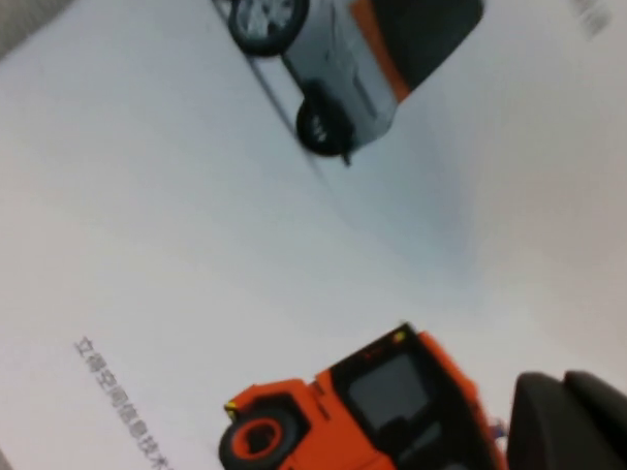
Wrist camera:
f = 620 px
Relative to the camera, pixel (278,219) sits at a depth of 15.9 cm.
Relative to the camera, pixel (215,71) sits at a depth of 16.0 cm.
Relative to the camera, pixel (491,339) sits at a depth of 15.4 cm.
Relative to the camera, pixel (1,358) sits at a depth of 16.7 cm.
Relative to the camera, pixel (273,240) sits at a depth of 15.9 cm.
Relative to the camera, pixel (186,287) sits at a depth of 16.1 cm.
